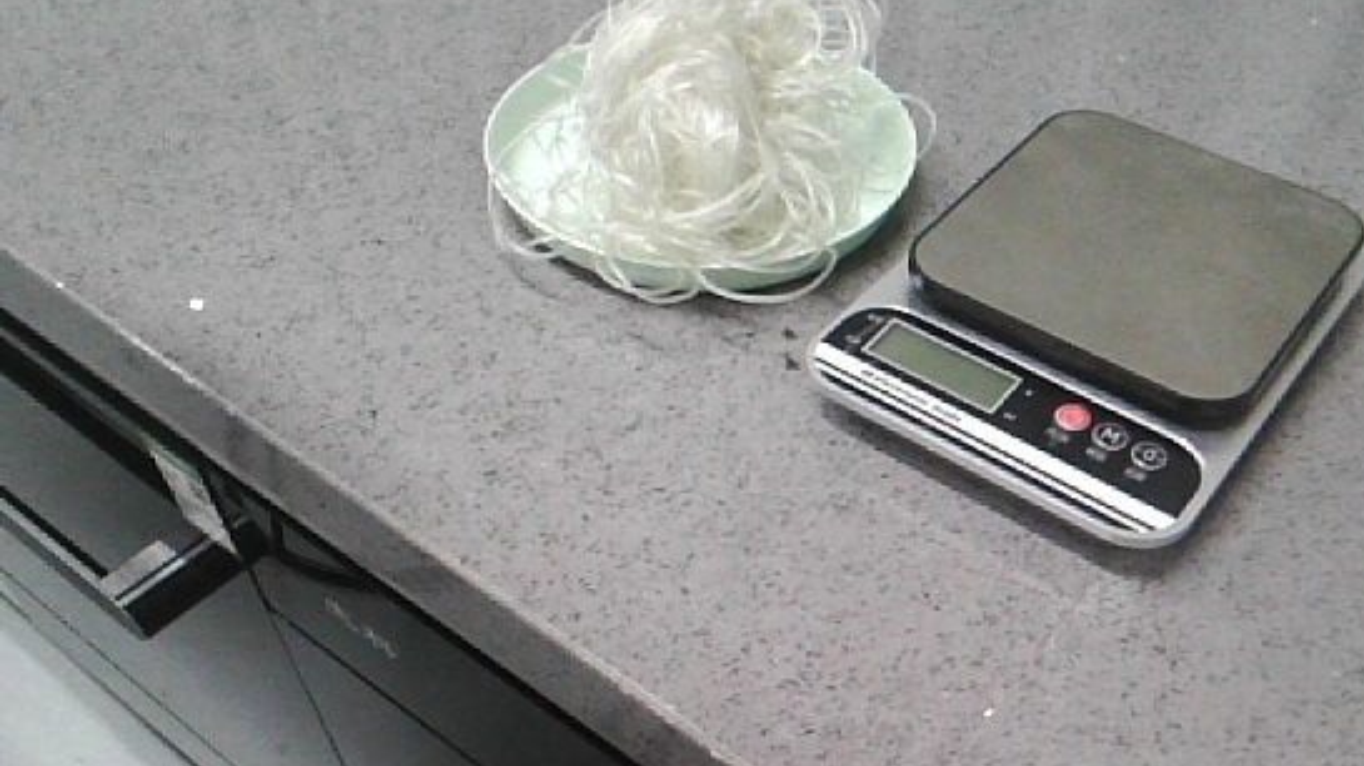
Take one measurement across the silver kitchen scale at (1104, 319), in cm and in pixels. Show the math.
Physical size ≈ 14.1 cm
Edge pixels: (934, 222), (1278, 401)
Apparent size = √((1278 - 934)² + (401 - 222)²) = 388 px
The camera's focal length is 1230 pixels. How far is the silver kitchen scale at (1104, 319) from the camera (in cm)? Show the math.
Depth = focal length · physical size / apparent size = 1230 · 14.1 / 388 = 44.7 cm
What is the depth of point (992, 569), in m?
0.408
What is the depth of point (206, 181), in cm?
53.0
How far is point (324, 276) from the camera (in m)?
0.493
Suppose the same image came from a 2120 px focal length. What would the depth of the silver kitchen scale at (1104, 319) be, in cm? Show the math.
Depth = focal length · physical size / apparent size = 2120 · 14.1 / 388 = 77.0 cm
